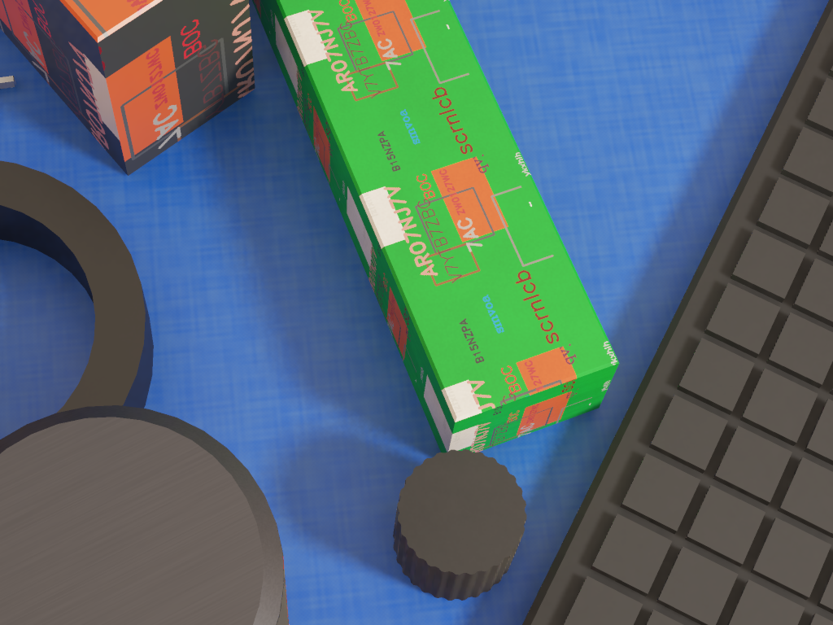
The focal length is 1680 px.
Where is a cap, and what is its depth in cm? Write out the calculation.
Location: (458, 524)
Edge pixels: (444, 597), (473, 452)
Size in the image = sqrt((473 - 444)^2 + (597 - 452)^2) = 148 px
Real size: about 4.1 cm
Distance = focal length * real size / size in the image = 1680 * 4.1 / 148 = 46.5 cm
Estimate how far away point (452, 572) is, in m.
0.42
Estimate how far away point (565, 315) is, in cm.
44.4
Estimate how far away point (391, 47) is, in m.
0.47
